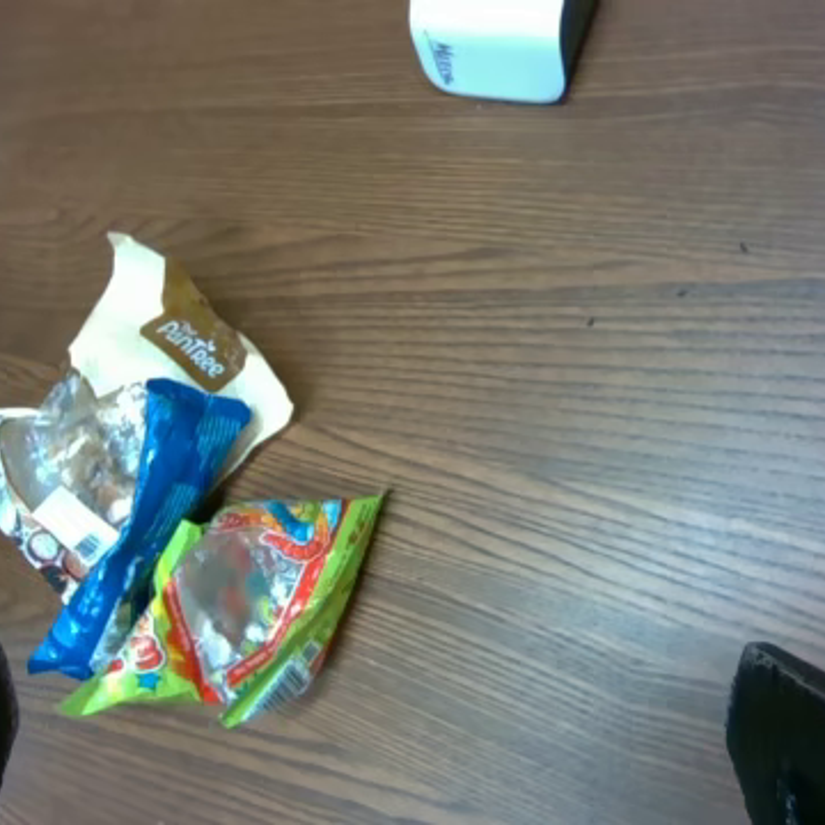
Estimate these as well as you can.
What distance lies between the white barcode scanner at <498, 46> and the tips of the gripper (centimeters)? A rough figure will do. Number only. 39
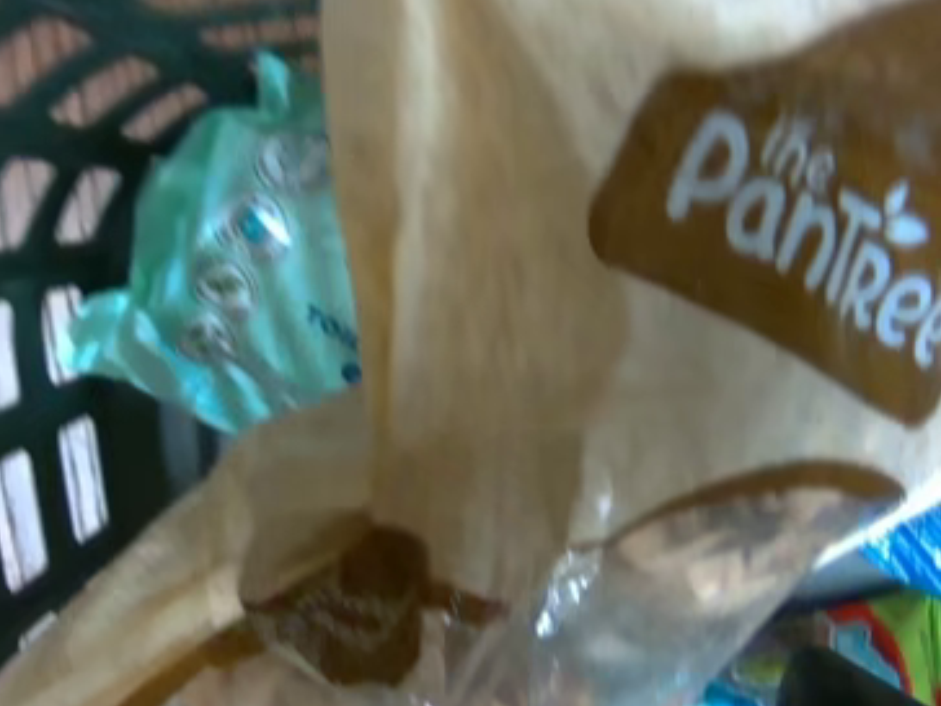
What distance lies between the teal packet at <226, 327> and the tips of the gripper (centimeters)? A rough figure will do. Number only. 9
